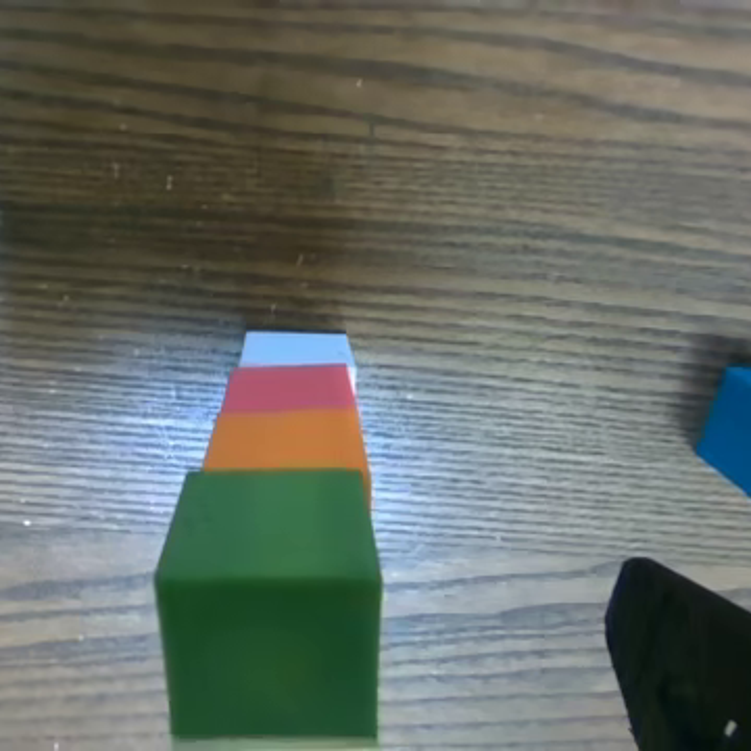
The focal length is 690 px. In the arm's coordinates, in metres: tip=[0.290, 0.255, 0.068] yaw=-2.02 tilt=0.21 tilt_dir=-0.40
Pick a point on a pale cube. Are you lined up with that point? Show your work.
Pale cube: at (299, 347)
Going straight down, the gripper lands at: (278, 592)
Gap right in the image ≈ 0.003 m
Gap up in the image ≈ 0.019 m
Image right, in the arm's axes = (cos(yaw), sin(yaw)) = (cos(-2.02), sin(-2.02)) = (-0.434, -0.901)
Image up, in the arm's axes = (-sin(yaw), cos(yaw)) = (0.901, -0.434)
Move = gap right * image right + gap up * image up = 0.003 * (-0.434, -0.901) + 0.019 * (0.901, -0.434) = (0.016, -0.011) m
New position = tip + move = (0.290, 0.255) + (0.016, -0.011) = (0.306, 0.244) m
Length of the move = sqrt(0.016^2 + (-0.011)^2) = 0.019 m
Lined up (within 0.02 m)? 0.019 < 0.02, so yes
